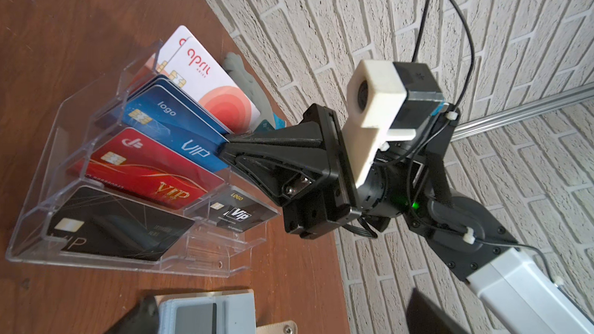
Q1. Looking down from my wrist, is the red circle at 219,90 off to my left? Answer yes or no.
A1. yes

